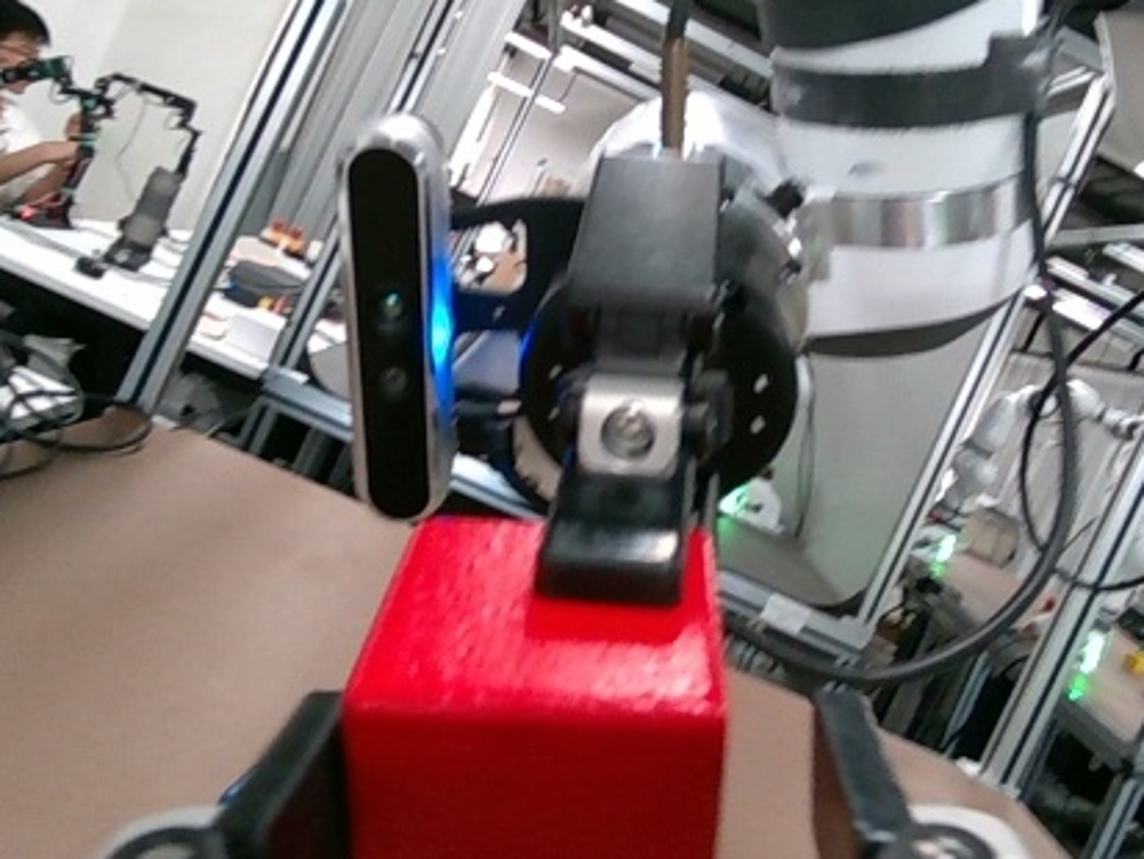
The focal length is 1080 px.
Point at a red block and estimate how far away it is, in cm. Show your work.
Location: (530, 735)
Edges: (347, 750), (721, 750)
Size in the image = 721 − 347 = 374 px
Actual size ≈ 5.0 cm
Distance from the camera = focal length × actual size ÷ size in the image = 1080 × 5.0 ÷ 374 = 14.4 cm
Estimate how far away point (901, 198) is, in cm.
41.2
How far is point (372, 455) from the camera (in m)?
0.254
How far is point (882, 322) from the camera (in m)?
0.432
